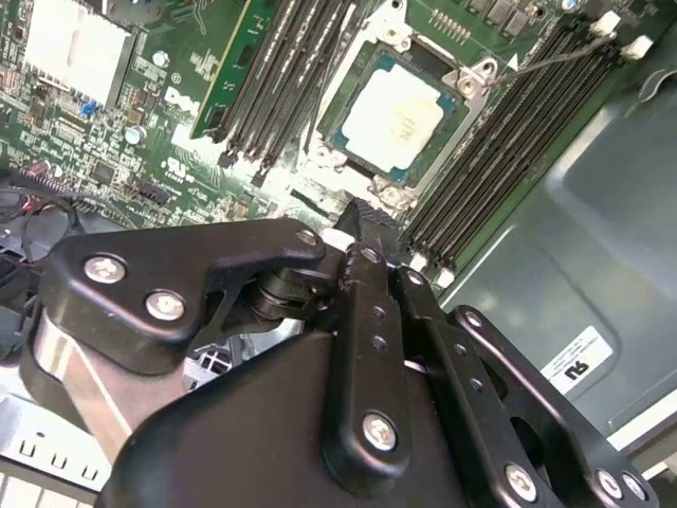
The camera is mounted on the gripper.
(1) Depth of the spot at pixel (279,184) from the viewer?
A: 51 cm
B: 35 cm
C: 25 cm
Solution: C: 25 cm
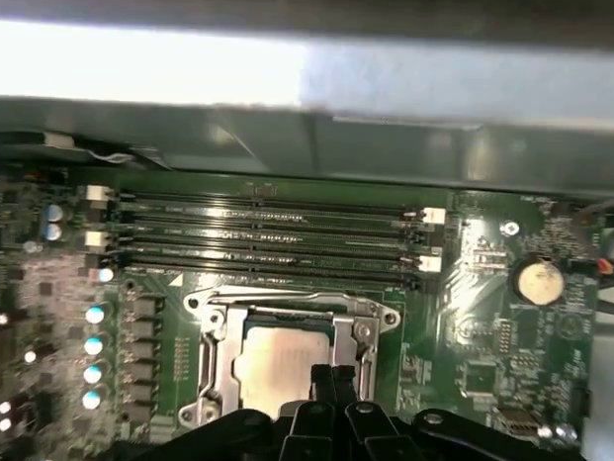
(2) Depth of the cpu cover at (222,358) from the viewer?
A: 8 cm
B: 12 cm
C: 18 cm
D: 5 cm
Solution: C: 18 cm
